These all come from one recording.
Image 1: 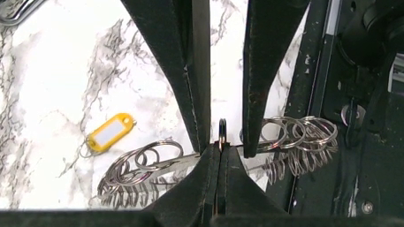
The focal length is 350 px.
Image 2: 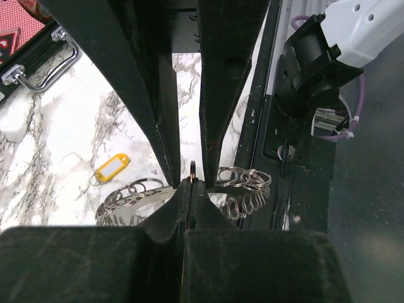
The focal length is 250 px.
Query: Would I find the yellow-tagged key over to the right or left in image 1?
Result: left
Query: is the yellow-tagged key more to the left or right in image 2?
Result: left
